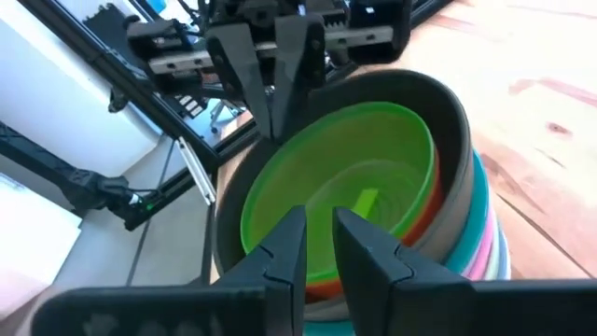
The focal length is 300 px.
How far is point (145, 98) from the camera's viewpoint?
570 millimetres

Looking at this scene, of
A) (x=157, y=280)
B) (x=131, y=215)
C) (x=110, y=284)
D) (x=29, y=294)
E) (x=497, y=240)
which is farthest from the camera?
(x=29, y=294)

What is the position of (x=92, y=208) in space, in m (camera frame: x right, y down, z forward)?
(-0.467, 0.096, 0.694)

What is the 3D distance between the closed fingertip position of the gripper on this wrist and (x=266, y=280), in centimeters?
5.3

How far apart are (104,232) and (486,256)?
3.973 meters

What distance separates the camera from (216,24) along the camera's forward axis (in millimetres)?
190

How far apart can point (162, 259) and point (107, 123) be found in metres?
2.261

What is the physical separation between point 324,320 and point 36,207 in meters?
4.495

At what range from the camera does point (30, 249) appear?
3.199m

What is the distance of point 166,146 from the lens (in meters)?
3.868

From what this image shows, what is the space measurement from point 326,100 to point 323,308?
13.5 centimetres

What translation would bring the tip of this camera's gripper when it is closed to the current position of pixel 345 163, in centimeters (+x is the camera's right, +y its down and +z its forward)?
(2.4, -2.1, 10.8)

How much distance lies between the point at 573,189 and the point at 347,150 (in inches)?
7.76

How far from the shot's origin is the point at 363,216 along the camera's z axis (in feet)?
0.616

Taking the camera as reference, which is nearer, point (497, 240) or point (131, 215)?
point (497, 240)

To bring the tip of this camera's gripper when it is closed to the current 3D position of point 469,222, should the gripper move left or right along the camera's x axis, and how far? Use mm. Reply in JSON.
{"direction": "right", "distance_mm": 65}

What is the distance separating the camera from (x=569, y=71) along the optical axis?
1.061 feet

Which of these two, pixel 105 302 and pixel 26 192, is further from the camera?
pixel 26 192

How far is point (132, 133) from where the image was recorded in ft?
12.467

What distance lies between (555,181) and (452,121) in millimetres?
187

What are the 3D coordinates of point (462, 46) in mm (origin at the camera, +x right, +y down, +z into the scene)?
(252, -184, 461)

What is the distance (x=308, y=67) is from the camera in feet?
0.664

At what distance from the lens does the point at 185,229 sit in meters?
2.378

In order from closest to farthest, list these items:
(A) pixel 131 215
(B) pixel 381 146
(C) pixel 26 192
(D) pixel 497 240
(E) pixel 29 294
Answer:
(D) pixel 497 240 → (B) pixel 381 146 → (A) pixel 131 215 → (E) pixel 29 294 → (C) pixel 26 192

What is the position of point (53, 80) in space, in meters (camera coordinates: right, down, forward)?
(-2.677, -0.949, 3.330)

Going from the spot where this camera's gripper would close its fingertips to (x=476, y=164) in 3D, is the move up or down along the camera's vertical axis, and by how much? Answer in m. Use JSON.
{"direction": "up", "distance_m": 0.020}

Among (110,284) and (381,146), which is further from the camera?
(110,284)
